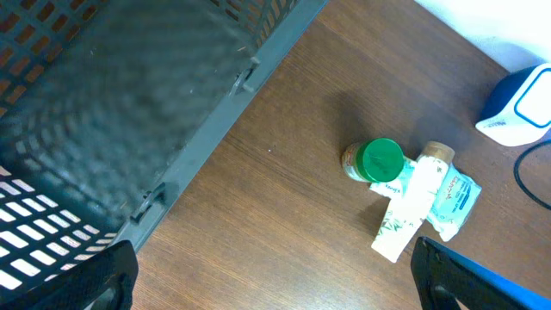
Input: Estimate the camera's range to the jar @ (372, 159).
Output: 40.5 cm
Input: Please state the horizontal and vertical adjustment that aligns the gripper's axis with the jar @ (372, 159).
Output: 13.9 cm right, 11.1 cm down
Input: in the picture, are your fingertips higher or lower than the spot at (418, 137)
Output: lower
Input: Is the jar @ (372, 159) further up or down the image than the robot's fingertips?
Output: up
